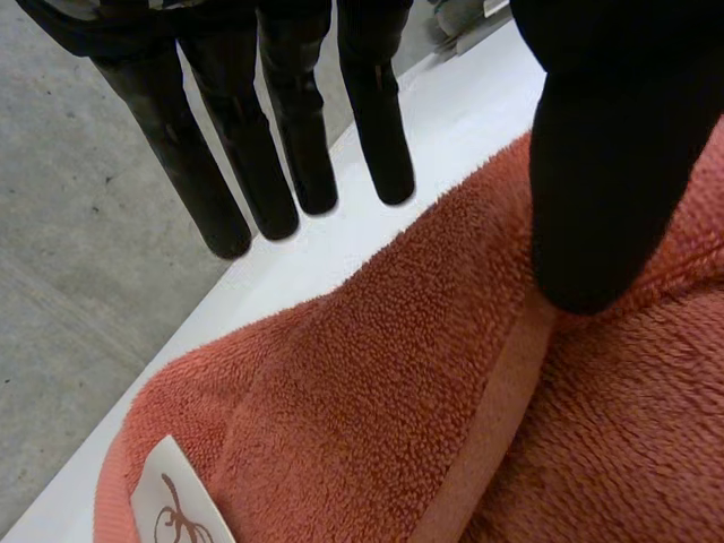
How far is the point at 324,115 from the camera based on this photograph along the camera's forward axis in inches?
29.62

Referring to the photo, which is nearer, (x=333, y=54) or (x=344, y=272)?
(x=344, y=272)

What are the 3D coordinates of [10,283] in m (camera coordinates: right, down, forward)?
(-0.334, 0.008, 0.417)

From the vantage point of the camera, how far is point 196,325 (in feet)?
1.478

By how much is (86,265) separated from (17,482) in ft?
0.683

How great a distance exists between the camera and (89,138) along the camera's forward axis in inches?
19.40

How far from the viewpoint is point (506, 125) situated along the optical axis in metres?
0.264

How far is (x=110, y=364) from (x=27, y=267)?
123 mm

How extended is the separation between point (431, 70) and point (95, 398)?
0.556 metres

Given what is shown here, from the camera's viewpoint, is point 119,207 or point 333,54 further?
point 333,54

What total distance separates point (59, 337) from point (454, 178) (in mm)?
411

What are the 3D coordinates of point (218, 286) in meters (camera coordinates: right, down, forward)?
(-0.171, 0.014, 0.527)

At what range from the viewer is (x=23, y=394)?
0.406 metres

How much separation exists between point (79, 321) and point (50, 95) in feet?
0.814

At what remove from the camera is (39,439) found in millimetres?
406

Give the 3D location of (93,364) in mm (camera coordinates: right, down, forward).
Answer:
(-274, 91, 448)

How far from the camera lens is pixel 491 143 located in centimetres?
25.9

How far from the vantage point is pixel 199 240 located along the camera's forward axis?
55.3 centimetres

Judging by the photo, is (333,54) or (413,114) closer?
(413,114)

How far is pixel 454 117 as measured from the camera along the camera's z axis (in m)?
0.351

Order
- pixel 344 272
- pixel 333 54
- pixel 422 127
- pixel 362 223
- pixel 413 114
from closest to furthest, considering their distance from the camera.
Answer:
pixel 344 272 < pixel 362 223 < pixel 422 127 < pixel 413 114 < pixel 333 54

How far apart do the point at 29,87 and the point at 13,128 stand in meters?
0.052

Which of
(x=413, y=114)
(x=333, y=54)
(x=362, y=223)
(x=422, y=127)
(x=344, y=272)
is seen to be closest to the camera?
(x=344, y=272)
